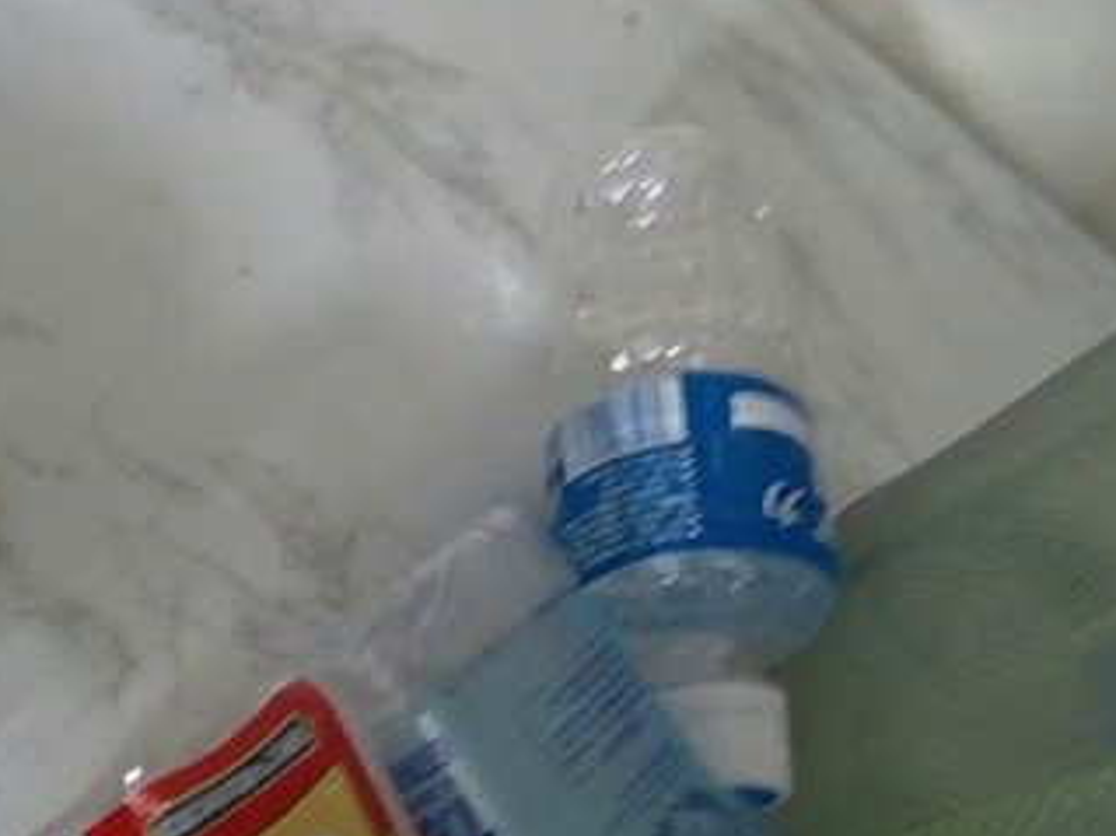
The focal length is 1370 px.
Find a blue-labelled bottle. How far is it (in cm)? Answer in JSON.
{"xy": [680, 456], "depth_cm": 29.2}
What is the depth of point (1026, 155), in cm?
56.6
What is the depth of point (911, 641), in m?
0.30
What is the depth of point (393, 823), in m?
0.22
